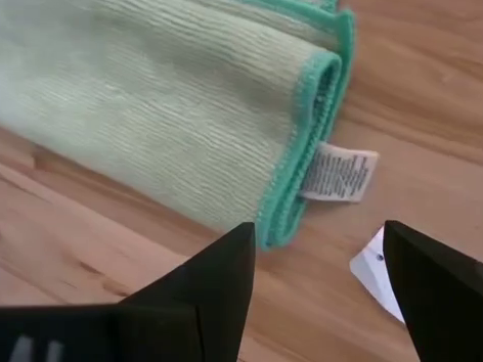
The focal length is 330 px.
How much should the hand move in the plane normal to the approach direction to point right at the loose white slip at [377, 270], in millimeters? 27 millimeters to the right, then 33 millimeters down
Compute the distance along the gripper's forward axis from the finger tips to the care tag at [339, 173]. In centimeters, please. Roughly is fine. 3 centimeters
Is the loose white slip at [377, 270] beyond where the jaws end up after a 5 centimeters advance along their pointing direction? nope
